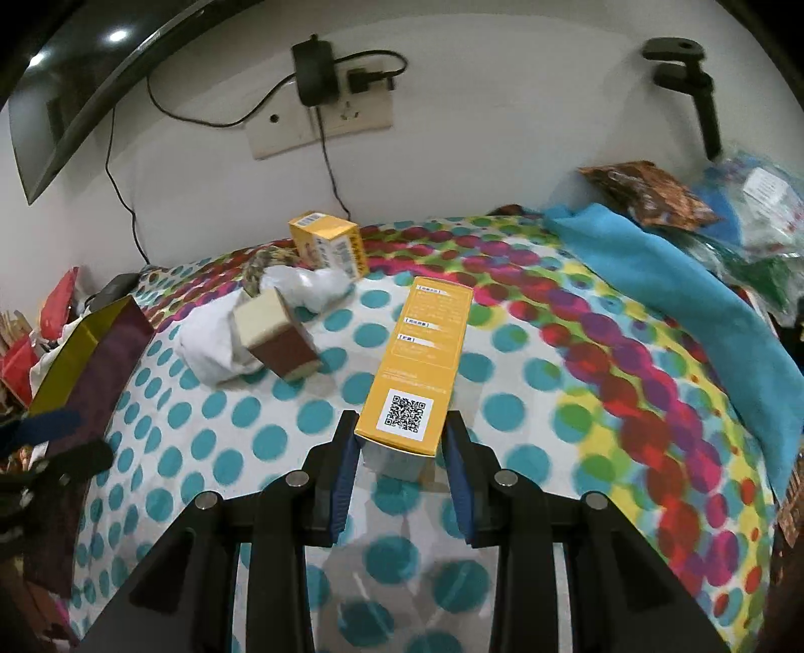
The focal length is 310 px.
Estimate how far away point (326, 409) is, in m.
0.180
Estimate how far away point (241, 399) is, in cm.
19.5
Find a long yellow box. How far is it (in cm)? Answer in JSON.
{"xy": [403, 416], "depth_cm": 10.8}
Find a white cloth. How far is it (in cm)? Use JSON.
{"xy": [207, 343], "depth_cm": 18.2}
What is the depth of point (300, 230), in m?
0.265
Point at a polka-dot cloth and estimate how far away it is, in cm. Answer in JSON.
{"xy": [587, 391], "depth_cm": 15.7}
